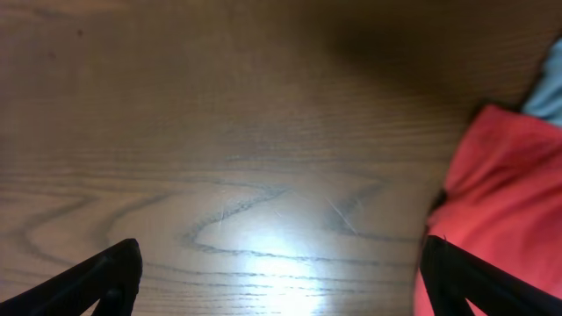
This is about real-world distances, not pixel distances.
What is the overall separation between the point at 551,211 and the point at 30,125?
0.46 metres

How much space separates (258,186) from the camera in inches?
10.09

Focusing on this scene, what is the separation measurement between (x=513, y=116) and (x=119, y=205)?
346 mm

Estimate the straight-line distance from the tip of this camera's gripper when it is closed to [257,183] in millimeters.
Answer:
163

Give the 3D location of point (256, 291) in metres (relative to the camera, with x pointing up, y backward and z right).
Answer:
(-0.126, -0.264, -0.020)

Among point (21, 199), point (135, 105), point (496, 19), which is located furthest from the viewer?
point (21, 199)

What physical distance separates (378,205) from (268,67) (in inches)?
5.99

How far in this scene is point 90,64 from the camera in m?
0.27

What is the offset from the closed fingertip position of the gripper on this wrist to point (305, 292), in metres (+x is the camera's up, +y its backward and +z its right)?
(-0.088, -0.162, 0.024)

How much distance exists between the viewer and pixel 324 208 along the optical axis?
24.9cm

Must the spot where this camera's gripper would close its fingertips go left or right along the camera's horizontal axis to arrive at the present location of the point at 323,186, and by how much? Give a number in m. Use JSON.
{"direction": "right", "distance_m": 0.039}

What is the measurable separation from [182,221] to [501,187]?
0.26 m

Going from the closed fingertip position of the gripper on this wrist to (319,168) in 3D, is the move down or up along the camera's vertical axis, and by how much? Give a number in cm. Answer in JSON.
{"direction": "up", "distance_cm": 2.5}

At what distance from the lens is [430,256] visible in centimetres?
9.0

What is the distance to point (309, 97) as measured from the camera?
0.800 feet

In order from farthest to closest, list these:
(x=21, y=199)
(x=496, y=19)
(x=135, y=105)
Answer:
(x=21, y=199), (x=135, y=105), (x=496, y=19)

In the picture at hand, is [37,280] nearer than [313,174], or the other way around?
[313,174]

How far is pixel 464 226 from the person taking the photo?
0.21 metres

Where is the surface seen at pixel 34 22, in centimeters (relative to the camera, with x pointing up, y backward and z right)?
(13.2, -27.8, -24.0)

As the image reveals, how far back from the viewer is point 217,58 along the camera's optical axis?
0.25m

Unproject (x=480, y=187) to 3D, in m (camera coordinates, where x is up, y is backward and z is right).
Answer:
(-0.022, -0.206, 0.148)

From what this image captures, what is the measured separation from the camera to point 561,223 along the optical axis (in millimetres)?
197

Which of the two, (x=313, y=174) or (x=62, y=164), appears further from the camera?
(x=62, y=164)

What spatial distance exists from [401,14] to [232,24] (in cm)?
14.2

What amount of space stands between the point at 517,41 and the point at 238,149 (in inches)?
9.36

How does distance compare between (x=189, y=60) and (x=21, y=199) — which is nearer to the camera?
(x=189, y=60)

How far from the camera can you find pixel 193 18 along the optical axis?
0.833 ft
